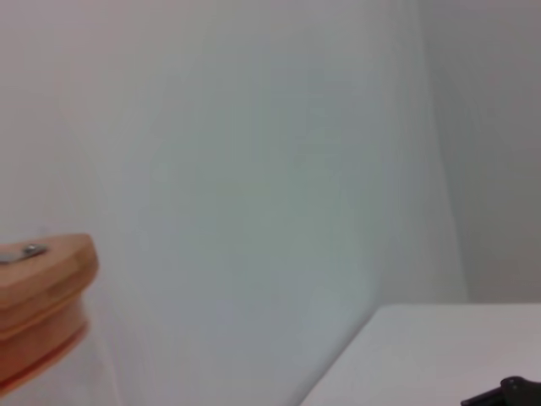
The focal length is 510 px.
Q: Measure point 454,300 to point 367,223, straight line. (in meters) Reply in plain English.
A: About 0.438 m apart.
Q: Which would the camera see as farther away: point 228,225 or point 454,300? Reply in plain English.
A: Point 454,300, by depth.
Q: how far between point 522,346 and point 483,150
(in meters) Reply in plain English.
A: Estimated: 0.537 m.
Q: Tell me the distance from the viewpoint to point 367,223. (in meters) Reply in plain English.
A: 0.828 m.
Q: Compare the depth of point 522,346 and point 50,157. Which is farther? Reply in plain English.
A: It's point 522,346.
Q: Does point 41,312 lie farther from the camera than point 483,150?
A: No
